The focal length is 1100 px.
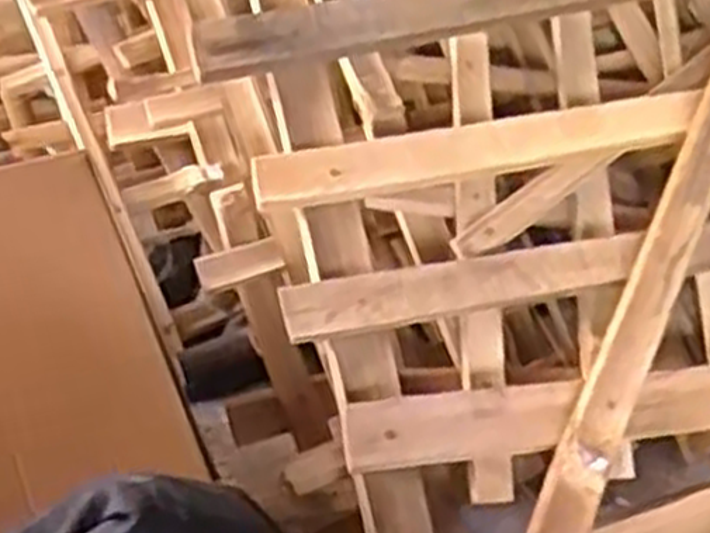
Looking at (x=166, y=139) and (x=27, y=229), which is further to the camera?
(x=166, y=139)

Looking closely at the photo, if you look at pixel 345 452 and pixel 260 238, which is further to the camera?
pixel 260 238

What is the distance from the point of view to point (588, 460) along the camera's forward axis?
618 millimetres

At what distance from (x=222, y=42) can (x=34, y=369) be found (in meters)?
0.225

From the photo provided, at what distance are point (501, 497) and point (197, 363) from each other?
0.236m

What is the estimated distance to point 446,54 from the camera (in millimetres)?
731

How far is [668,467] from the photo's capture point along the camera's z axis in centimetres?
73.7

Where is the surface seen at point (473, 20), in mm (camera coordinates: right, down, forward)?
(78, -162, 721)

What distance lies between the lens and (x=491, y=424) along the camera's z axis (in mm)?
636

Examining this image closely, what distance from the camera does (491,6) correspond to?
722mm

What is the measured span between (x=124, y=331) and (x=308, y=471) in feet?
0.438

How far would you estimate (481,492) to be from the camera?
0.640 metres

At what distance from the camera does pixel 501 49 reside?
0.813m

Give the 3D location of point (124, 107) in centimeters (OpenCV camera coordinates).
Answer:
(-15.3, -10.6, 73.1)

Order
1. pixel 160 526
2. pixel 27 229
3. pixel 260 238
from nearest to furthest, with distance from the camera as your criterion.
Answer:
pixel 160 526 < pixel 27 229 < pixel 260 238

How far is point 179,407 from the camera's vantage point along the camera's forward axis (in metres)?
0.665

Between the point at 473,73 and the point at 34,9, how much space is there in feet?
0.946

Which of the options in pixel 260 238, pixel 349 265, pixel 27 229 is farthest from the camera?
pixel 260 238

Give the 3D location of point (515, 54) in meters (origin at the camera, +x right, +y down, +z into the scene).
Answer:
(0.116, -0.153, 0.792)

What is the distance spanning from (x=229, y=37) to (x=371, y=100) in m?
0.102

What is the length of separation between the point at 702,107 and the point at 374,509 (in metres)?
0.338

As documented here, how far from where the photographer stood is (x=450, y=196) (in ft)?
2.263

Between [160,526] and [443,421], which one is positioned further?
[443,421]
